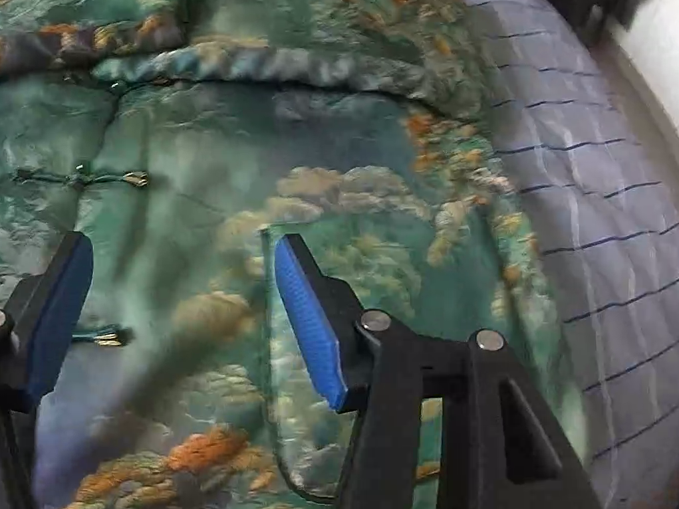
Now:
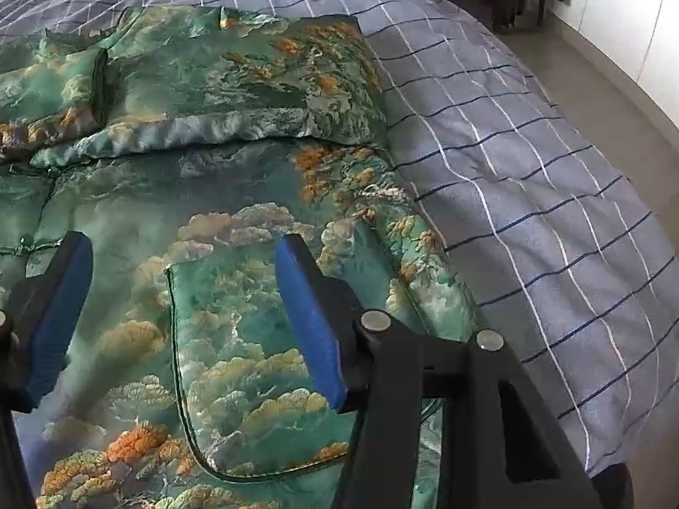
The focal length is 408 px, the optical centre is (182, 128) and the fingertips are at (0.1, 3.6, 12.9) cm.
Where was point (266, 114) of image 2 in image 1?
[382, 64]
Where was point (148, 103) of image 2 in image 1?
[244, 26]
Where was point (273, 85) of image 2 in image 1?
[387, 34]
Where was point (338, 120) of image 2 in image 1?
[453, 88]
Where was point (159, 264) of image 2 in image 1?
[251, 222]
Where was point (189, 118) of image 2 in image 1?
[295, 50]
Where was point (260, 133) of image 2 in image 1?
[371, 85]
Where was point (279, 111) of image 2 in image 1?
[396, 64]
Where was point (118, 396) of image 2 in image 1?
[190, 388]
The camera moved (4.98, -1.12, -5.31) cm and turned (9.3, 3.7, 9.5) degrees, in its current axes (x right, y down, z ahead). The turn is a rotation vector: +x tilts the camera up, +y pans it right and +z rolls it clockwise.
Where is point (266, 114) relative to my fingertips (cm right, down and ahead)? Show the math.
In image 1: (382, 64)
Lens distortion: too large to triangulate
Depth ≈ 33.0 cm
Right of the camera = (x - centre x) * depth / focal length = (266 - 182) * 33.0 / 408 = 6.8 cm
Down from the camera = (y - centre y) * depth / focal length = (114 - 128) * 33.0 / 408 = -1.1 cm
From the fingertips = (right, down, depth) - fingertips = (6.8, -1.1, 33.0) - (0.1, 3.6, 12.9) = (6.7, -4.7, 20.1) cm
If I closed now, would that point be between the fingertips? no
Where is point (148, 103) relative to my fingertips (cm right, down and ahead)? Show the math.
In image 1: (244, 26)
Lens distortion: small
Without the rotation = (244, 26) rotated by (-9.3, -3.7, -9.5) degrees = (204, 88)
Disparity in x = 204 - 148 = 56 px
Pixels from centre = 204 - 182 = 22 px
Depth = (focal length * move right - pixels from centre * move ahead) / disparity = (408 * 4.98 - 22 * (-5.31)) / 56 = (2031.84 - (-116.82)) / 56 = 2148.66 / 56 = 38.4 cm
Right of the camera = (x - centre x) * depth / focal length = (148 - 182) * 38.4 / 408 = -3.2 cm
Down from the camera = (y - centre y) * depth / focal length = (103 - 128) * 38.4 / 408 = -2.4 cm
From the fingertips = (right, down, depth) - fingertips = (-3.2, -2.4, 38.4) - (0.1, 3.6, 12.9) = (-3.3, -6.0, 25.5) cm
If I closed now, would that point be between the fingertips? no
